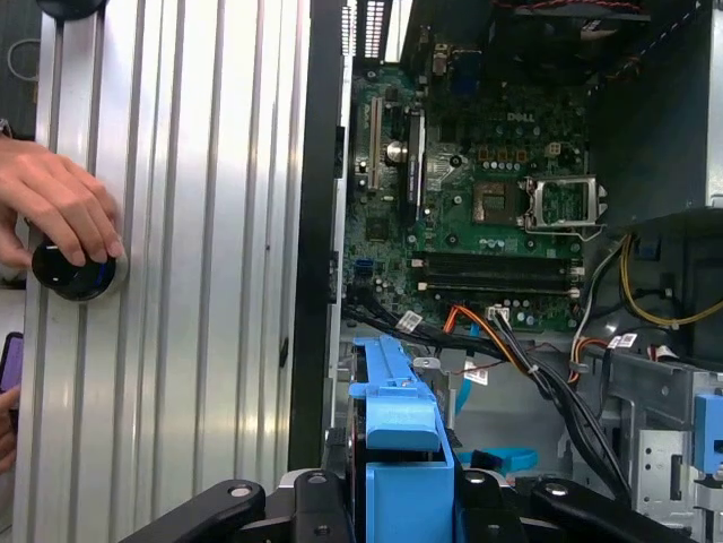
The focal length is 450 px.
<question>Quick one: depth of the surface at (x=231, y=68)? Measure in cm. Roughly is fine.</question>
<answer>The depth is 44 cm.</answer>
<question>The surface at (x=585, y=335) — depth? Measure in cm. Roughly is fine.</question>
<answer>It's roughly 42 cm from the lens.</answer>
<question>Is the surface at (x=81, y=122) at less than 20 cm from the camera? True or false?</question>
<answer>false</answer>
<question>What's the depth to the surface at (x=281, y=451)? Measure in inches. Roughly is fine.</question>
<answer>Estimated at 17 in.</answer>
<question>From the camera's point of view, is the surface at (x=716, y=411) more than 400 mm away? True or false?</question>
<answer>false</answer>
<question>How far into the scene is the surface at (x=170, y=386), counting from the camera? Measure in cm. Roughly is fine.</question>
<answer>The surface at (x=170, y=386) sits about 43 cm away.</answer>
